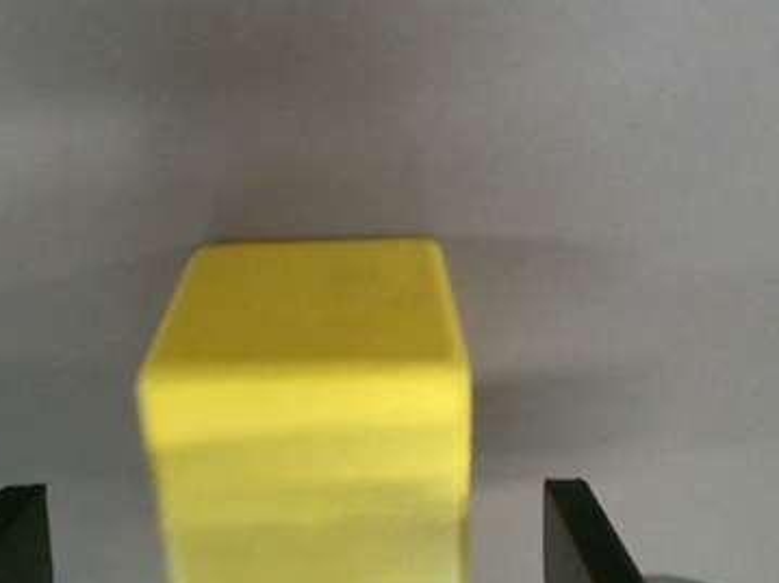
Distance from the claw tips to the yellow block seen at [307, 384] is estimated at 2.2 in.
